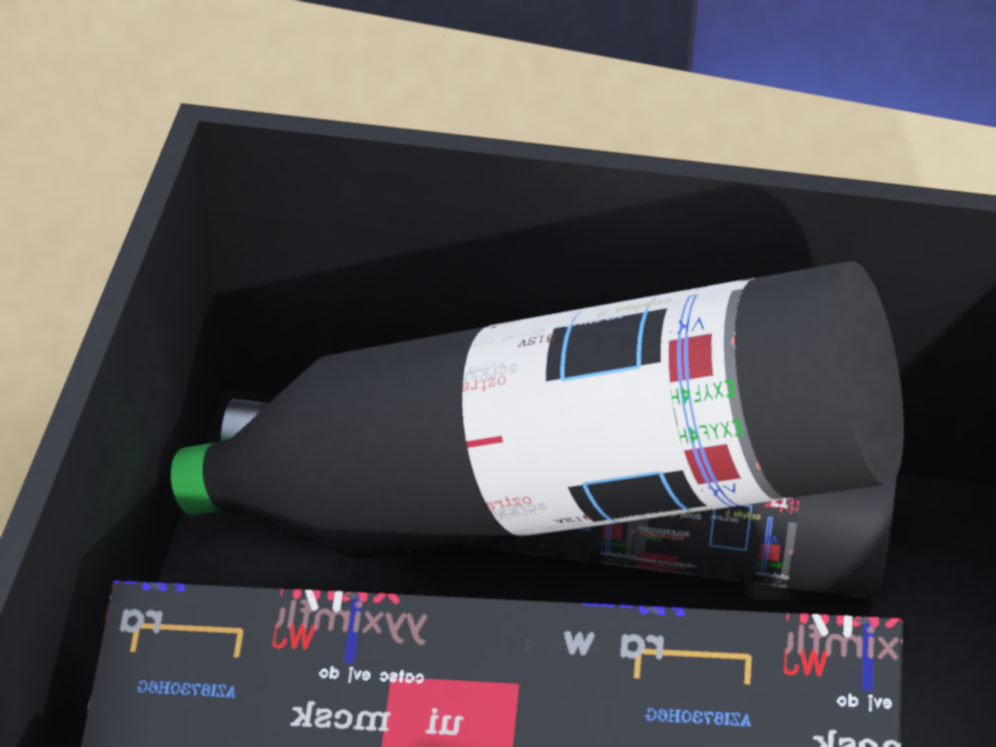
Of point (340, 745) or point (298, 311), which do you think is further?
point (298, 311)

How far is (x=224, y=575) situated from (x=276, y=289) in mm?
137

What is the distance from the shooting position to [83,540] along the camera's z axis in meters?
0.940

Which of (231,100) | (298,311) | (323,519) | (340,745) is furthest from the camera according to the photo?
(231,100)

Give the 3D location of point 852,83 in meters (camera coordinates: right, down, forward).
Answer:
(0.381, -0.312, 2.543)

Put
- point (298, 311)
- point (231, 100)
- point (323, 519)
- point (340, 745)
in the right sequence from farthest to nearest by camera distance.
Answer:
point (231, 100) → point (298, 311) → point (323, 519) → point (340, 745)

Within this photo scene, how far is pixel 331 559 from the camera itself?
1.083m

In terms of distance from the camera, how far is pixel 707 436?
90.4 cm

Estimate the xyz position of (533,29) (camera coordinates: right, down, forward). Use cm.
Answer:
(3.8, -36.9, 253.8)

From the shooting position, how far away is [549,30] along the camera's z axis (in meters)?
2.533

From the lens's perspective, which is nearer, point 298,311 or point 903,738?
point 903,738

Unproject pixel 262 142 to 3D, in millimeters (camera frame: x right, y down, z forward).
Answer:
(-104, -102, 1047)

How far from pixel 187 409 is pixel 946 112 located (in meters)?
1.577

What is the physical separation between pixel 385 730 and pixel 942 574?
32.8 centimetres

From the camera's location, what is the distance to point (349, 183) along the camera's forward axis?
105.5cm

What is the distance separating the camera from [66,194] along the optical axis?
1268mm

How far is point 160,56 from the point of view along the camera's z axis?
135.5cm

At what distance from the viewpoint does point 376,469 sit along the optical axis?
95.9 centimetres

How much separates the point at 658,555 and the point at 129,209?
383 millimetres

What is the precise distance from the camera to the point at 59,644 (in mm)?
925

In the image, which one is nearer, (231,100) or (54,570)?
(54,570)

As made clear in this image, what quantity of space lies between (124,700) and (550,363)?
21.0 cm

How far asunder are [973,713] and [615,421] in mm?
233
